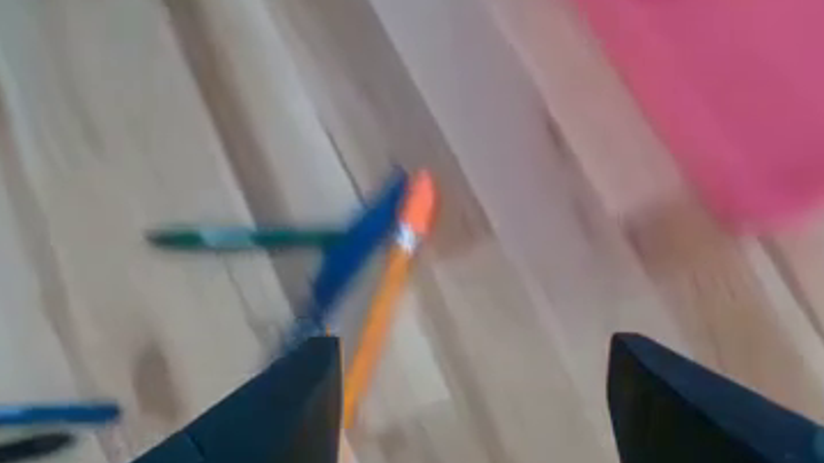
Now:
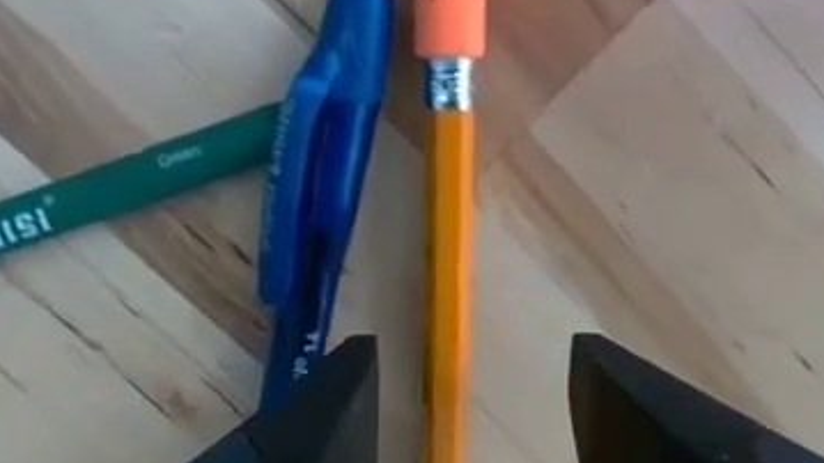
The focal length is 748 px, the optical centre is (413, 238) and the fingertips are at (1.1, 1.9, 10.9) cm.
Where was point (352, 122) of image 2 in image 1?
[365, 238]
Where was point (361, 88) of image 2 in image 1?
[373, 227]
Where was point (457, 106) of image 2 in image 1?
[403, 244]
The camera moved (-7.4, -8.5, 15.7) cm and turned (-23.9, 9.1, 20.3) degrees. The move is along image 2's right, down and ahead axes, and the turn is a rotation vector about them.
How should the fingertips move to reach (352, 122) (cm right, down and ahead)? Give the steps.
Same point in image 1: (365, 238)
Lens distortion: small
With the camera's turn undone = (365, 238) rotated by (23.9, -9.1, -20.3) degrees = (178, -48)
Parallax in x = 178 - 352 = -174 px
Pixels from centre = 178 - 413 = -235 px
Depth = (focal length · move right - pixels from centre · move ahead) / parallax = (748 · (-7.4) - (-235) · 15.7) / (-174) = (-5535.2 - (-3689.5)) / (-174) = -1845.7 / (-174) = 10.6 cm
Right of the camera = (x - centre x) · depth / focal length = (352 - 413) · 10.6 / 748 = -0.9 cm
Down from the camera = (y - centre y) · depth / focal length = (122 - 238) · 10.6 / 748 = -1.6 cm
From the fingertips = (right, down, depth) - fingertips = (-0.9, -1.6, 10.6) - (1.1, 1.9, 10.9) = (-2.0, -3.5, -0.3) cm
Between the fingers? no
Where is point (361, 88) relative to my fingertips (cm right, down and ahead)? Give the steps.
Same point in image 1: (373, 227)
Lens distortion: small
With the camera's turn undone = (373, 227) rotated by (23.9, -9.1, -20.3) degrees = (181, -64)
Parallax in x = 181 - 361 = -180 px
Pixels from centre = 181 - 413 = -232 px
Depth = (focal length · move right - pixels from centre · move ahead) / parallax = (748 · (-7.4) - (-232) · 15.7) / (-180) = (-5535.2 - (-3642.4)) / (-180) = -1892.8 / (-180) = 10.5 cm
Right of the camera = (x - centre x) · depth / focal length = (361 - 413) · 10.5 / 748 = -0.7 cm
Down from the camera = (y - centre y) · depth / focal length = (88 - 238) · 10.5 / 748 = -2.1 cm
From the fingertips = (right, down, depth) - fingertips = (-0.7, -2.1, 10.5) - (1.1, 1.9, 10.9) = (-1.8, -4.0, -0.4) cm
Between the fingers? no
